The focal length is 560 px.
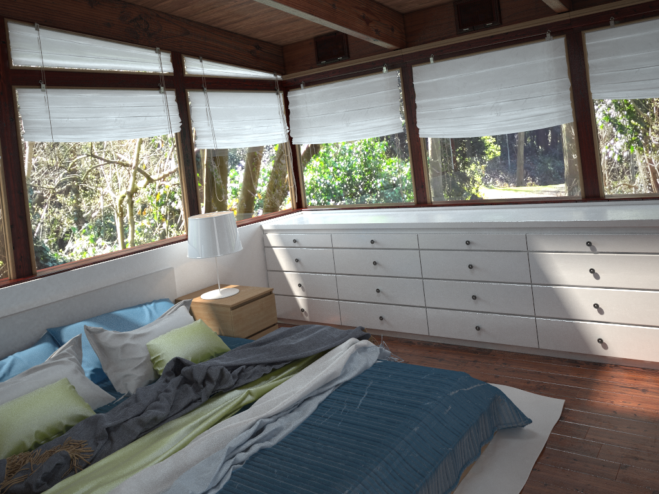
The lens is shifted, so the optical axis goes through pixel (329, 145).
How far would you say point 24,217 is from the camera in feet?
11.5

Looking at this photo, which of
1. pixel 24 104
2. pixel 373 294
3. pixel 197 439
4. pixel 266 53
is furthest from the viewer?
pixel 266 53

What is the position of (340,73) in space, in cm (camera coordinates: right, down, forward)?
(10, -66, 516)

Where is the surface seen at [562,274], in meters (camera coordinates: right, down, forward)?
(1.45, 0.80, 3.49)

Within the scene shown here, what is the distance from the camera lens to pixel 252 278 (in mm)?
4834

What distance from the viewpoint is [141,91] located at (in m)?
4.25

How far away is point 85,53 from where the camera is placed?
3904mm

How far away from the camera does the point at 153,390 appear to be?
266 centimetres

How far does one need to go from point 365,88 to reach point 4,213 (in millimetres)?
2941

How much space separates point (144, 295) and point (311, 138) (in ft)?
7.02

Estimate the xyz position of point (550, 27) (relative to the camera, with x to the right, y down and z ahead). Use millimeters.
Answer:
(1598, -848, 4060)

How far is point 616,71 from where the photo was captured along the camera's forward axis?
3.79m

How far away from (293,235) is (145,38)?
1.99m

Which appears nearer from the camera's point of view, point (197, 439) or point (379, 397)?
point (197, 439)

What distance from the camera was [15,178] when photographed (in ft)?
11.4

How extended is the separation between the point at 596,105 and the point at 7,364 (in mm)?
3994

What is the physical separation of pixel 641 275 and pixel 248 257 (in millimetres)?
2963

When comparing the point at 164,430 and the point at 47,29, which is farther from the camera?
the point at 47,29

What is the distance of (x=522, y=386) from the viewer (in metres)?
3.24

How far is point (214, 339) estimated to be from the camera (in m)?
3.38

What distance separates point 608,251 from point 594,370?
0.71m

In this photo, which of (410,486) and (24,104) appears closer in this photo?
(410,486)

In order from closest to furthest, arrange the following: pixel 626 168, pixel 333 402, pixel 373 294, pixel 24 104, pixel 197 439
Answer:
pixel 197 439
pixel 333 402
pixel 24 104
pixel 626 168
pixel 373 294
